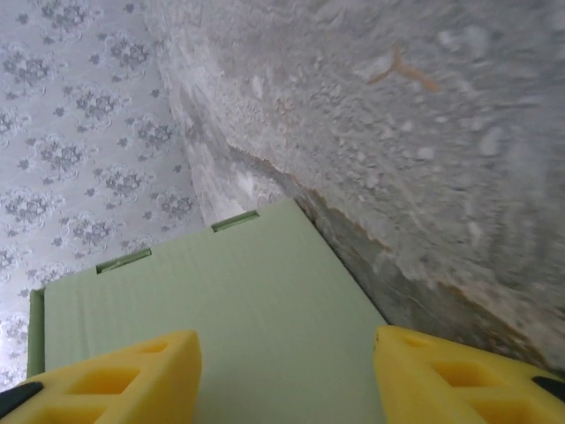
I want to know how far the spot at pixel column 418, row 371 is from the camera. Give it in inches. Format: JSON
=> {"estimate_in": 2.6}
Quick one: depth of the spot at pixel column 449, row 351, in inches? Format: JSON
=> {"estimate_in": 2.9}
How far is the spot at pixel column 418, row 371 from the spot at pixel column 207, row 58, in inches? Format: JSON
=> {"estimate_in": 8.4}
